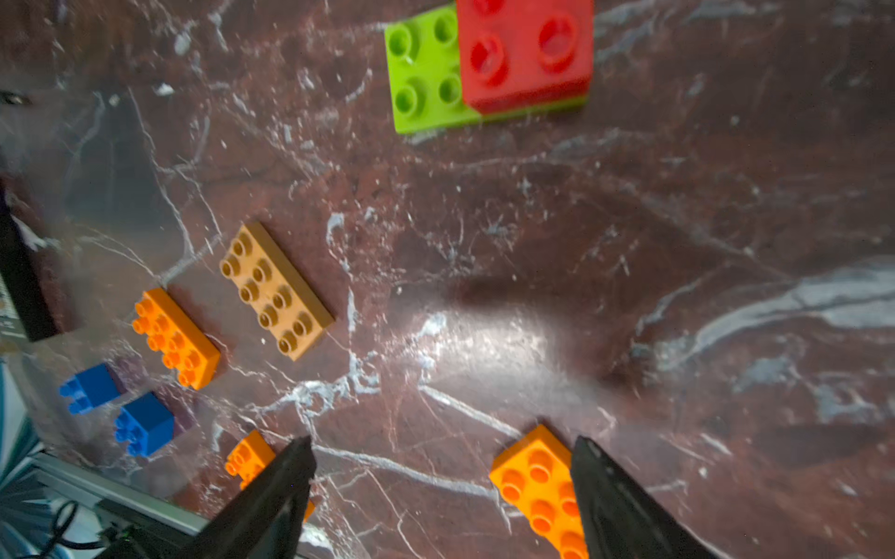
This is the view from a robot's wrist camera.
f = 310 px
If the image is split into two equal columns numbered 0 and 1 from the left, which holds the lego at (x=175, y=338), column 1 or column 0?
column 0

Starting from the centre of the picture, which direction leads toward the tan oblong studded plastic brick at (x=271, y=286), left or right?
left

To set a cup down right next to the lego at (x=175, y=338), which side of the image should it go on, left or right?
left

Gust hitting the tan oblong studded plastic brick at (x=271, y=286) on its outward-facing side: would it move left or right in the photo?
right

